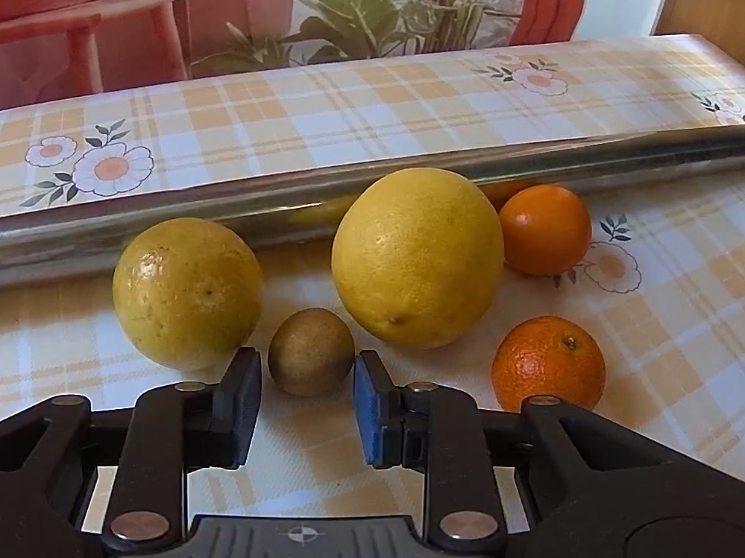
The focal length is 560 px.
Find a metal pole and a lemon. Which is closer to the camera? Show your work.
Metal pole: at (283, 208), depth ~ 19.6 cm
Lemon: at (419, 245), depth ~ 15.6 cm
Comparison: 15.6 < 19.6
Closer to the camera: lemon
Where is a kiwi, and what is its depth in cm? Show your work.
Position in the image: (312, 349)
Edges: (282, 388), (339, 318)
Size in pixels = sqrt((339 - 282)**2 + (388 - 318)**2) = 90 px
True size ~ 2.7 cm
Distance from the camera = focal length * true size / size in pixels = 560 * 2.7 / 90 = 16.8 cm
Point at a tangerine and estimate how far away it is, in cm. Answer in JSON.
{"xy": [547, 356], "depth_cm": 15.0}
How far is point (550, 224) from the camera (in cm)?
19.5
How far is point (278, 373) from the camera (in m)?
0.16
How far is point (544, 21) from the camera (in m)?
0.63
